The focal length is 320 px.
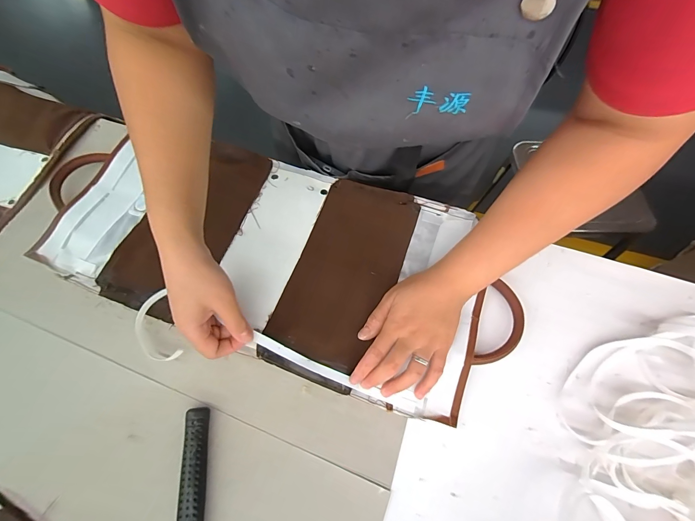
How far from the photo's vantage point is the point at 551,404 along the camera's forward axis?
31.9 centimetres

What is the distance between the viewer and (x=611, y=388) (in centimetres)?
32.4

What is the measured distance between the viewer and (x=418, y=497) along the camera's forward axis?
28.7 centimetres

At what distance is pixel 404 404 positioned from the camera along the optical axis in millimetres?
320

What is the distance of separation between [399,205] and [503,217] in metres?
0.133

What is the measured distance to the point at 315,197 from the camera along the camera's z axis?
16.70 inches

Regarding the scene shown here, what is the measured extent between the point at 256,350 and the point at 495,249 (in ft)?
0.856

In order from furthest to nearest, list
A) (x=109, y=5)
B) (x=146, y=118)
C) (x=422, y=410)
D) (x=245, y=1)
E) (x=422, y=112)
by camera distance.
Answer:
(x=422, y=410), (x=146, y=118), (x=109, y=5), (x=422, y=112), (x=245, y=1)

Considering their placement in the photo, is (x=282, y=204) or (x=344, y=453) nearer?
(x=344, y=453)

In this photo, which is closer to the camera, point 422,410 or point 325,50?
point 325,50

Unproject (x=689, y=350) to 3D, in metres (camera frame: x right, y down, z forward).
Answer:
(0.328, 0.086, 0.307)

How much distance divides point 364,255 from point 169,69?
0.855ft

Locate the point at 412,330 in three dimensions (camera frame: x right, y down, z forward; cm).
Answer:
(6.3, 6.8, 31.2)

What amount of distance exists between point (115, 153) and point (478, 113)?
477 mm

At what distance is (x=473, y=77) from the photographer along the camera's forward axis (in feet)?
0.607

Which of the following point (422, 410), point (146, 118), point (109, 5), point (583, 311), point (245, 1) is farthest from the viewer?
point (583, 311)

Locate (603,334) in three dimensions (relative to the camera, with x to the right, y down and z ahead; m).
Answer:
(0.286, 0.083, 0.357)

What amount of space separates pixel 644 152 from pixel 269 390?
381mm

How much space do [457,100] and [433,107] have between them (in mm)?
15

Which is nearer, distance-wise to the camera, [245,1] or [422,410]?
[245,1]

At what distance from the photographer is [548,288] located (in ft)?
1.377

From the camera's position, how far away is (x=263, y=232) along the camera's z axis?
15.98 inches

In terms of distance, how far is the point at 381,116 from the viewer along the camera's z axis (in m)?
0.225
